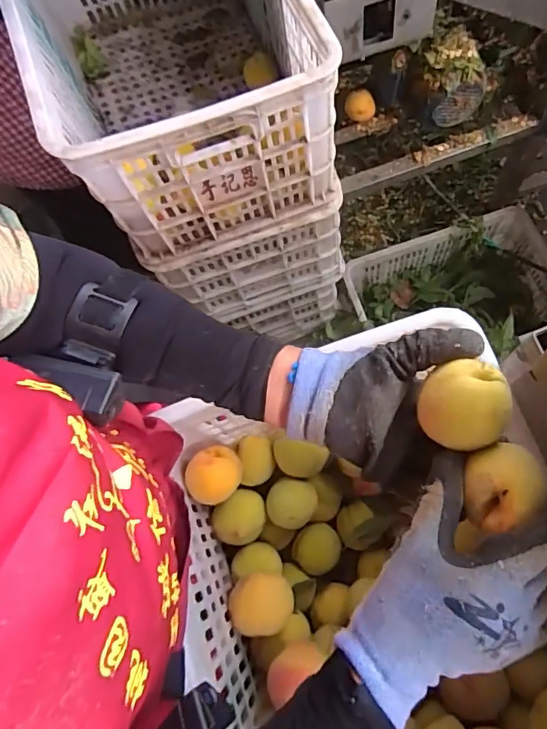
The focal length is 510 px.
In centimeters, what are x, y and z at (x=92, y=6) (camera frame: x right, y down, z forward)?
(-30.6, -63.3, 92.4)

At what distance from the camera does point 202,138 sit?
0.604m

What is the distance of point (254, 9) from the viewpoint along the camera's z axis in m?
0.946

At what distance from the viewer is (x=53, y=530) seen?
0.817 feet

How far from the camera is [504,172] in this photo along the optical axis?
1531mm

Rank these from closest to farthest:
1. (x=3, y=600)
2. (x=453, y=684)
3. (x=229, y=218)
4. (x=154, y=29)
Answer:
(x=3, y=600) → (x=453, y=684) → (x=229, y=218) → (x=154, y=29)

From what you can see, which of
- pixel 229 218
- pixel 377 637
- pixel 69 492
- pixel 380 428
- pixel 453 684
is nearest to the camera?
pixel 69 492

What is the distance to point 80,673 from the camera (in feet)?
0.841

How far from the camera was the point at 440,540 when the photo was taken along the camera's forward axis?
300 mm

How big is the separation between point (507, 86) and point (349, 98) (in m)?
0.409

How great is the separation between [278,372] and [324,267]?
71.8 cm

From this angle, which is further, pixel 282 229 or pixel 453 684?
pixel 282 229

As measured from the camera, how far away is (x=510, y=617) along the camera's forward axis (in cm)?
26.9

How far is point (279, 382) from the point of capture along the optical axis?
14.24 inches

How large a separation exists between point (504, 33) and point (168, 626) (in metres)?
1.432

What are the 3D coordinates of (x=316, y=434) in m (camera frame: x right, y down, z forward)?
(0.034, 0.047, 0.357)

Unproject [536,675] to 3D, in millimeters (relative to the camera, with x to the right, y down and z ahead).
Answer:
(281, 327, 514)

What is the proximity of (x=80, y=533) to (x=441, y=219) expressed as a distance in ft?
5.008

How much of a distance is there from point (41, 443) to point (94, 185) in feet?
1.604

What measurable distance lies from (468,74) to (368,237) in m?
0.639

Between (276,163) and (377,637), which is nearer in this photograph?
(377,637)

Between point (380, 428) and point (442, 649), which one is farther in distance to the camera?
point (380, 428)

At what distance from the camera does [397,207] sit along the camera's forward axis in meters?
1.596
